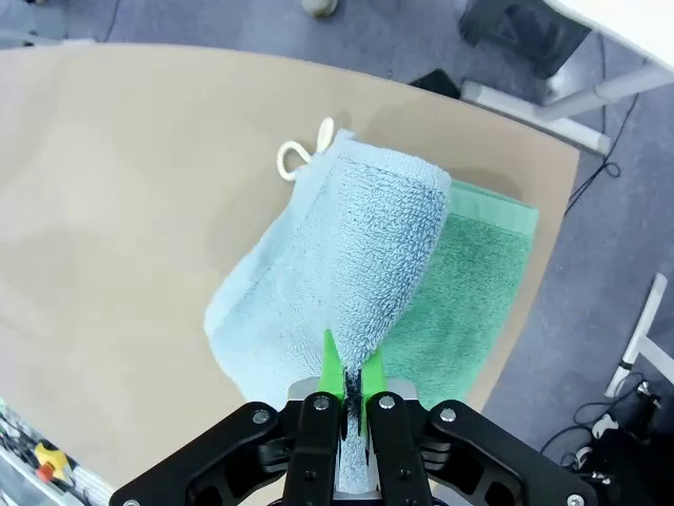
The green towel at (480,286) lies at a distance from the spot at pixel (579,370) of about 126 cm.
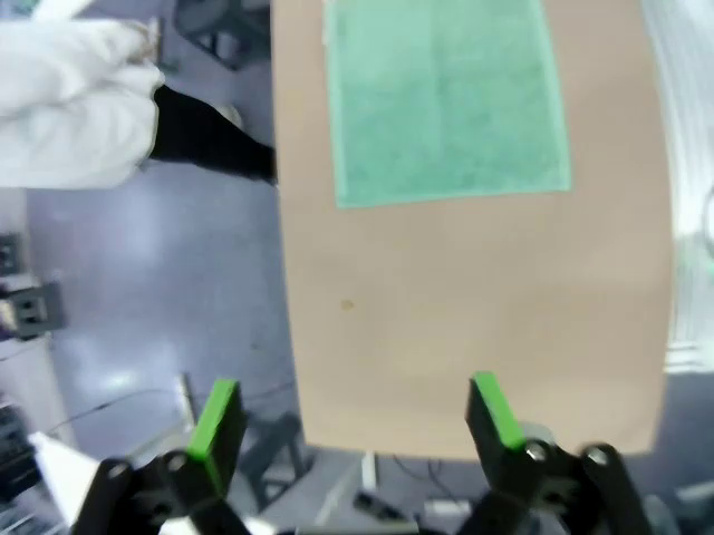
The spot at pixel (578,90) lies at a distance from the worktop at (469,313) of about 36 cm.
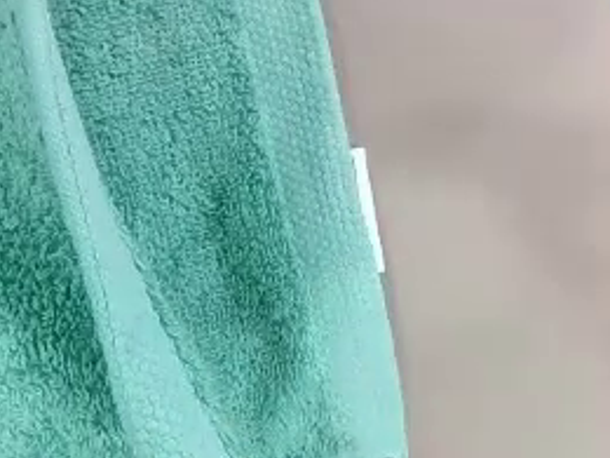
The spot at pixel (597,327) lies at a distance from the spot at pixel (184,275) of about 12 cm.
